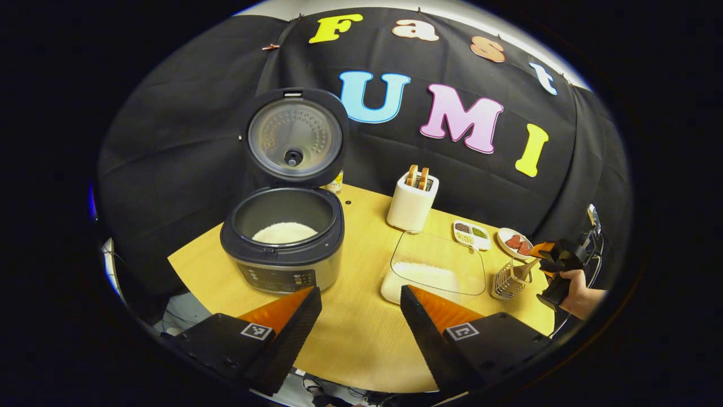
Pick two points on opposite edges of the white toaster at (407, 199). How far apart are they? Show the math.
Actual size: about 12.3 cm
Edge pixels: (393, 194), (431, 208)
Apparent size = sqrt((431 - 393)^2 + (208 - 194)^2) = 40 px
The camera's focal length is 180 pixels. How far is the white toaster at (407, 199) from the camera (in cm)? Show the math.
Distance = focal length * actual size / apparent size = 180 * 12.3 / 40 = 55.4 cm
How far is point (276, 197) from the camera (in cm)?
37.8
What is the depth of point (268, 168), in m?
0.367
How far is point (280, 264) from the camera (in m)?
0.220
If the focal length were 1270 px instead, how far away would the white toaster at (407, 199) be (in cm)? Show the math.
Distance = focal length * actual size / apparent size = 1270 * 12.3 / 40 = 390.5 cm
